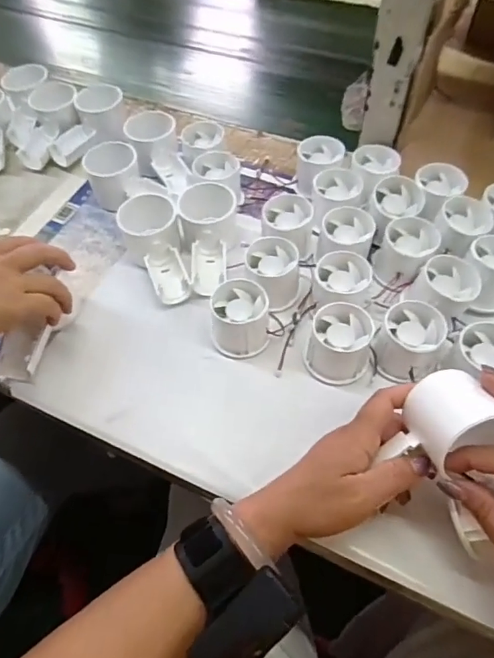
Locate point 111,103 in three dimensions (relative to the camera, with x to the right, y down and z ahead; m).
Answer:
(-0.174, -0.288, 0.614)

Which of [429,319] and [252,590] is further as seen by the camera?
[429,319]

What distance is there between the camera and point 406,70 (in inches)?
18.42

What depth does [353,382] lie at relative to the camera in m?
0.414

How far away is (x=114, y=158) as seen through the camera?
537mm

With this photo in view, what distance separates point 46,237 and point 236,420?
12.30 inches

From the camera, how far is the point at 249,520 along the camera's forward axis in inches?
12.43

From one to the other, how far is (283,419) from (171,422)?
0.316 ft

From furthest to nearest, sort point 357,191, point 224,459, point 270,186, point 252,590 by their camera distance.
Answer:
1. point 270,186
2. point 357,191
3. point 224,459
4. point 252,590

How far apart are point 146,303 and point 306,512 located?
0.264m

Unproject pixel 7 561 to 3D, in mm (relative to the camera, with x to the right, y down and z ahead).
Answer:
(-280, 273, 550)

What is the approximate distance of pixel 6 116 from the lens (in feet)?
1.997

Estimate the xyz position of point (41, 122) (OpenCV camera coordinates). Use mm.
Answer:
(-259, -260, 602)

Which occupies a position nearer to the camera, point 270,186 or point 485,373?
point 485,373

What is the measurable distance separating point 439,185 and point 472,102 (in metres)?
0.279

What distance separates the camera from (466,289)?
427 millimetres

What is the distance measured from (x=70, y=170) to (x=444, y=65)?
1.863 ft

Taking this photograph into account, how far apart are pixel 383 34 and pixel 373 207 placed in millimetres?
158

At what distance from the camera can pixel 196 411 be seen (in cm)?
41.7

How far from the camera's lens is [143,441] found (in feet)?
1.305

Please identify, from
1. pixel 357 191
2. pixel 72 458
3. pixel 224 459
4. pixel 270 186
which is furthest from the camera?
pixel 72 458

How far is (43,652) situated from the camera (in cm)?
28.5

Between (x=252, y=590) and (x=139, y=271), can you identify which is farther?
(x=139, y=271)
